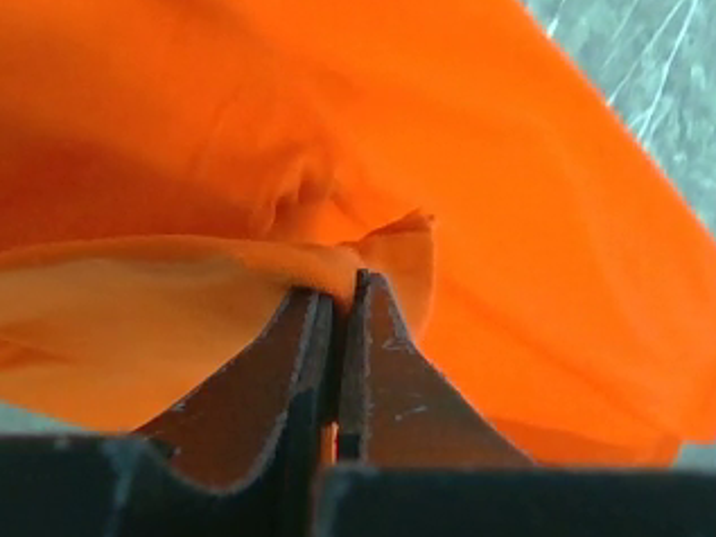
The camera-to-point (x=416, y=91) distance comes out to 34.3 cm.
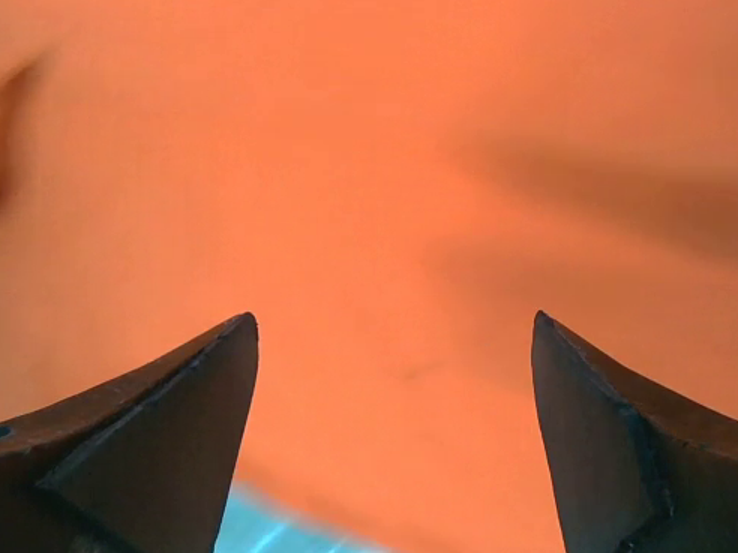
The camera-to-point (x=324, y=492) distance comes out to 30.5 cm.
